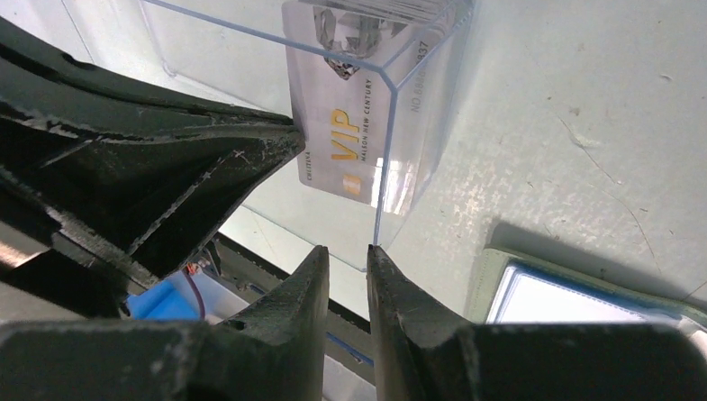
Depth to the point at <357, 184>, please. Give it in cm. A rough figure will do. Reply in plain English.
Somewhere near 17 centimeters.
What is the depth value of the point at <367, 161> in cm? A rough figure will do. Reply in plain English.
Somewhere near 16 centimeters.
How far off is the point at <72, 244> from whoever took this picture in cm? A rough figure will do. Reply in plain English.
Approximately 10 centimeters.
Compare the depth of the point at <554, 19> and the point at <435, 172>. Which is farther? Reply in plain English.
The farther one is the point at <435, 172>.
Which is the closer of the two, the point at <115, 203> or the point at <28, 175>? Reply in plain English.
The point at <28, 175> is the nearer one.
